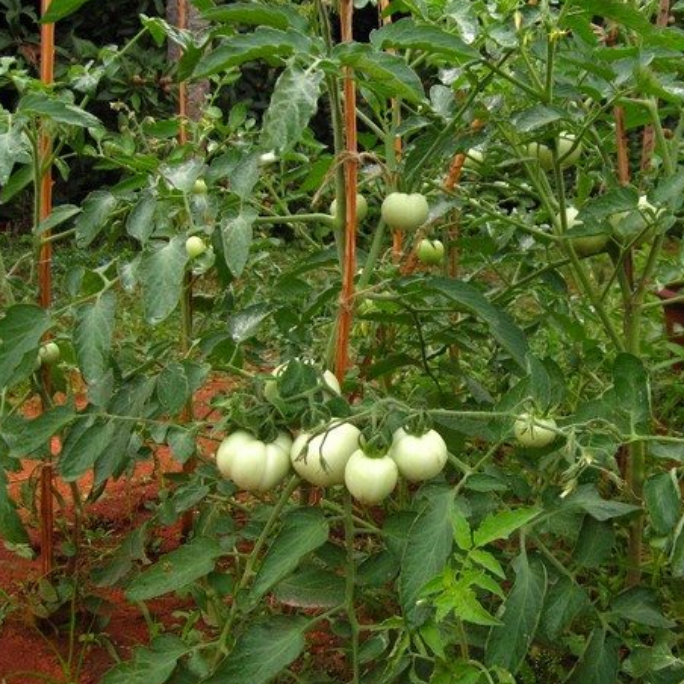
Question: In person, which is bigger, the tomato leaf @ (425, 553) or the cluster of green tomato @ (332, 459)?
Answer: The cluster of green tomato

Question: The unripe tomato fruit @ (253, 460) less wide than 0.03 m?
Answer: No

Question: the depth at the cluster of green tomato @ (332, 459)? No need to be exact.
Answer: Roughly 1.3 m

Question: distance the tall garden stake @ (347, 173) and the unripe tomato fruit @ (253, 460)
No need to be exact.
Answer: Roughly 0.3 m

